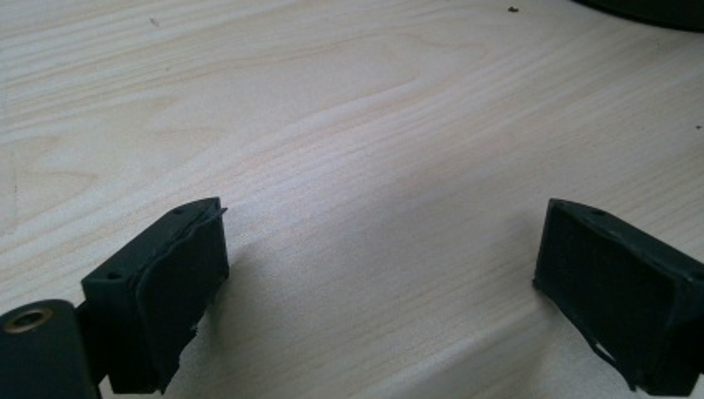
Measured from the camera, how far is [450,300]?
0.10 meters

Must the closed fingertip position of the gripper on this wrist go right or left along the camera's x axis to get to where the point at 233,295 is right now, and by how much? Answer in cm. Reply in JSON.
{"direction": "left", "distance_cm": 4.2}

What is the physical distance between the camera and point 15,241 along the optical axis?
10.5 centimetres

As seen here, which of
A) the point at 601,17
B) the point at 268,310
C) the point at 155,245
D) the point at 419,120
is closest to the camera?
the point at 155,245

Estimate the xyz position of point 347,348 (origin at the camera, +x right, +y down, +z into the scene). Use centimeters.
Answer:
(-0.1, 3.8, 9.3)

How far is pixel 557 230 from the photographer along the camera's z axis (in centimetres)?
8.3

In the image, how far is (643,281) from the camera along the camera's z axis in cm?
6.3

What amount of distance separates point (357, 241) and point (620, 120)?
10.3 centimetres

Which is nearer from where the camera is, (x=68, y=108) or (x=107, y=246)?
(x=107, y=246)

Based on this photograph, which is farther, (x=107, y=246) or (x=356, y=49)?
(x=356, y=49)

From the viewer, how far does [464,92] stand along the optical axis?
0.13m

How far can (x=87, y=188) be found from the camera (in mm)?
113

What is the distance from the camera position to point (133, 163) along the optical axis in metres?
0.12

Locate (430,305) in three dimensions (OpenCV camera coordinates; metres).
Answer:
(0.021, 0.028, 0.098)

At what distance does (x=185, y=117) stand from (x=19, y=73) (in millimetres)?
70

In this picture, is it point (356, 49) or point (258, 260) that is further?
point (356, 49)

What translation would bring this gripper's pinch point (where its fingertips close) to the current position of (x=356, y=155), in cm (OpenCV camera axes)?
(-0.8, -2.2, 0.6)

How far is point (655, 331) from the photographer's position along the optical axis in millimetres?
61

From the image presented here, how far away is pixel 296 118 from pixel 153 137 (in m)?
0.05

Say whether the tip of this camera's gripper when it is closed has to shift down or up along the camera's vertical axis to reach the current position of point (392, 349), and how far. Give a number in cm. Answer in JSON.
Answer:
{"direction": "down", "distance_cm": 3.1}

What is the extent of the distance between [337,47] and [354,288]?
0.309 feet

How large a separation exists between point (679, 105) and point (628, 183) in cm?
4.3

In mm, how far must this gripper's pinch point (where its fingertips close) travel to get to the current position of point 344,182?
18

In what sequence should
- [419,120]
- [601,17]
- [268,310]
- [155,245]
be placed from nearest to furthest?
[155,245] < [268,310] < [419,120] < [601,17]

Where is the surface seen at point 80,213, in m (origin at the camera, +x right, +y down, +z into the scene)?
(-0.083, 0.004, 0.110)

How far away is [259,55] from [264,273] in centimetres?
8.6

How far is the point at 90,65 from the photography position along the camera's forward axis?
13.7cm
